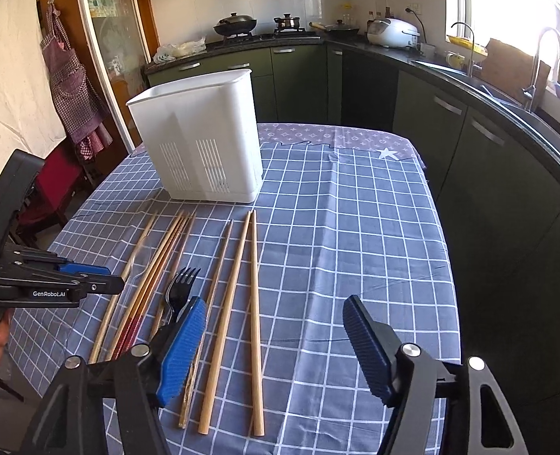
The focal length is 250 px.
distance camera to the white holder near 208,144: 25.0 cm
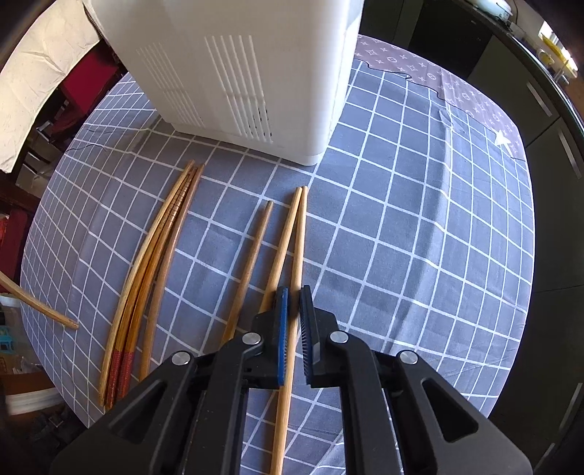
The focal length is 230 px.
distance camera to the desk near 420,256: 13.0 cm
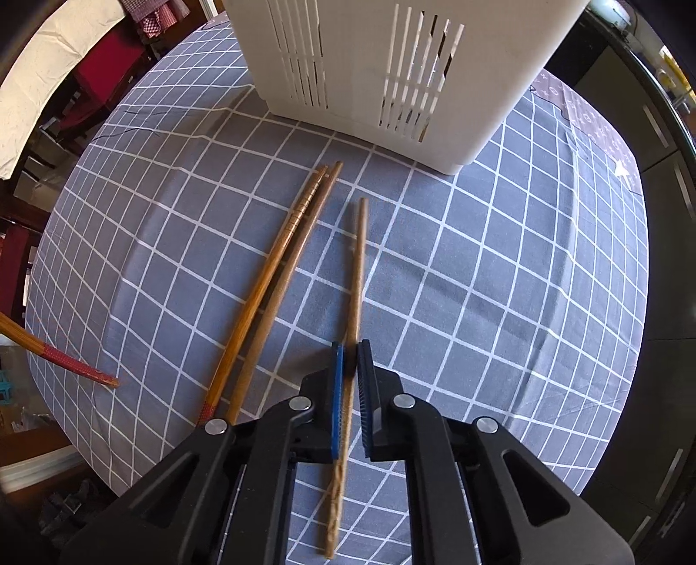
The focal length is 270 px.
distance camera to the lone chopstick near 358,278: 13.3 cm
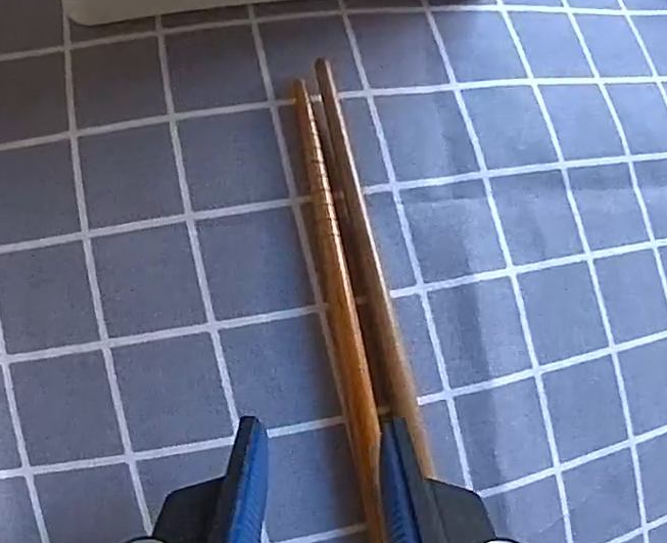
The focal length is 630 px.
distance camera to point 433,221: 16.3 cm
